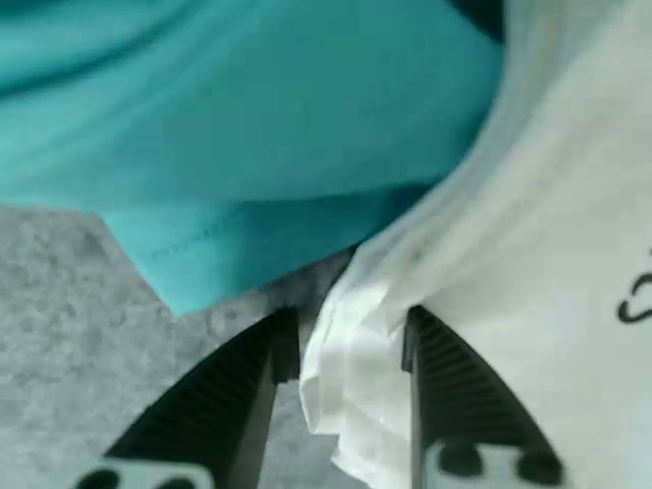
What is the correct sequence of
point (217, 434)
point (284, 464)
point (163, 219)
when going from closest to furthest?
1. point (217, 434)
2. point (163, 219)
3. point (284, 464)

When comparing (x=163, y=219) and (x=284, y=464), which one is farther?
(x=284, y=464)

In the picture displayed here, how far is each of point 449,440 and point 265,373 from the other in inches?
1.76

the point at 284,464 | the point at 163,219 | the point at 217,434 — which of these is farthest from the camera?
the point at 284,464

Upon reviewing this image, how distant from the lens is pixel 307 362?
0.14 metres

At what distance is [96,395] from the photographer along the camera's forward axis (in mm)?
158

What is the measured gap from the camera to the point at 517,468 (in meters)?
0.07

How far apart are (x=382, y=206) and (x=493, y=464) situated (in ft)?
0.23

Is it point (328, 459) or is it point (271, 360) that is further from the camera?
point (328, 459)

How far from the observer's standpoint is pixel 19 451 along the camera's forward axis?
170 mm

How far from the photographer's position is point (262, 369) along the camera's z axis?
4.25 inches

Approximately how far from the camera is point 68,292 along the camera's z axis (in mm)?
137

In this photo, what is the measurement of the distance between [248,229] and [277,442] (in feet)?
0.31

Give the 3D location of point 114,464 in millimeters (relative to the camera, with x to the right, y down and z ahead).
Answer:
(-32, 35, 74)

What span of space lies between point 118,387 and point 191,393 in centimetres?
7.4

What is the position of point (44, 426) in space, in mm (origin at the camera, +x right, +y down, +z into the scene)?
(-95, 65, 163)

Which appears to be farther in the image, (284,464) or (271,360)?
(284,464)

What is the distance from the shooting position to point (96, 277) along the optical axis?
136mm

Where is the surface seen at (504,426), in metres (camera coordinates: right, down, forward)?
(0.034, 0.034, 0.086)

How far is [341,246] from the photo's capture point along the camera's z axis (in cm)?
13.0

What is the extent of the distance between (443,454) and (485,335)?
77 mm

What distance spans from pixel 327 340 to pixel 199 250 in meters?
0.04

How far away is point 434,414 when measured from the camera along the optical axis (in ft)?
0.30
